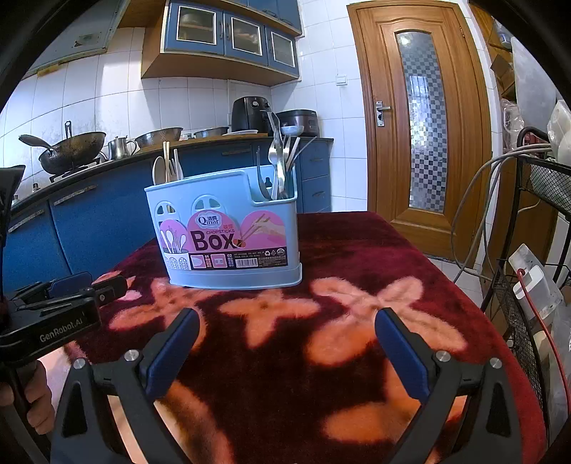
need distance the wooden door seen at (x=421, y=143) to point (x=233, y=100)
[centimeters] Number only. 132.0
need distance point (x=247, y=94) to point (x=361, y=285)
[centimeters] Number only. 169.5
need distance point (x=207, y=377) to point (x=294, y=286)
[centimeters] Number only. 15.2
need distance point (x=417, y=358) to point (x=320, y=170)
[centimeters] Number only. 149.7
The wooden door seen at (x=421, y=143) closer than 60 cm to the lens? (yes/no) No.
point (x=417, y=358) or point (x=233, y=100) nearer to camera point (x=417, y=358)
